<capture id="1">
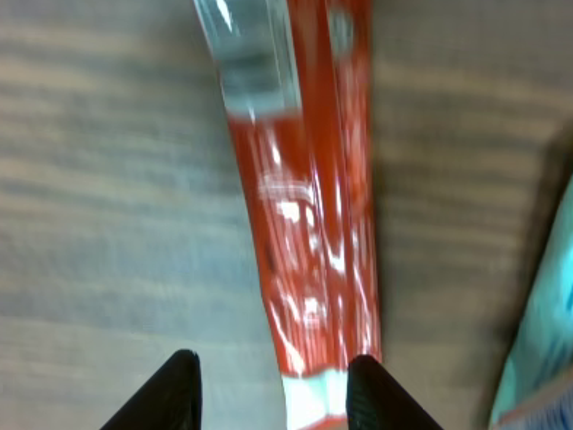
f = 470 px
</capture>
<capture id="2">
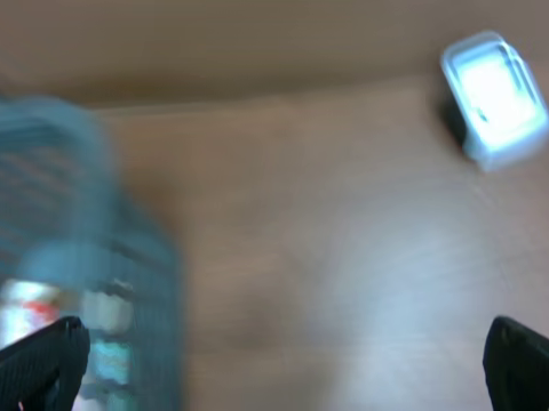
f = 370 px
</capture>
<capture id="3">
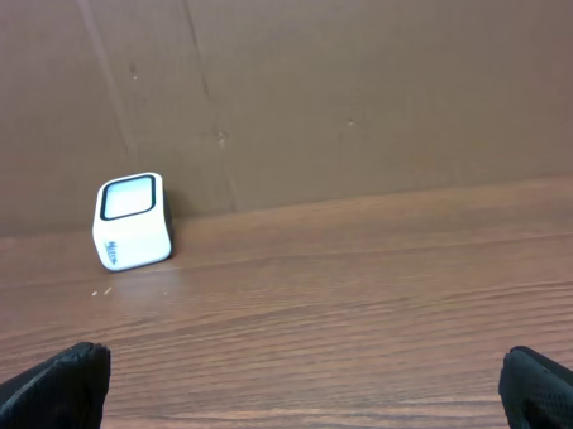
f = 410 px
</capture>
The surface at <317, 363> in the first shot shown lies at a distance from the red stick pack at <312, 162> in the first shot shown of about 6.4 cm.
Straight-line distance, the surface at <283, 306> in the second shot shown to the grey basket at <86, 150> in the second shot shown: 31.1 cm.
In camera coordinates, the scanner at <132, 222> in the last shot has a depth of 52.6 cm.
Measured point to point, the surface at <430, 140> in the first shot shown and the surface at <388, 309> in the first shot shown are 5.4 cm apart.
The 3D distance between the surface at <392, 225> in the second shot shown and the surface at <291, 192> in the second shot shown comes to 15.1 cm.
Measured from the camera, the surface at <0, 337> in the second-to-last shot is 47.0 cm away.
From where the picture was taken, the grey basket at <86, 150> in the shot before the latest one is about 29.2 cm away.
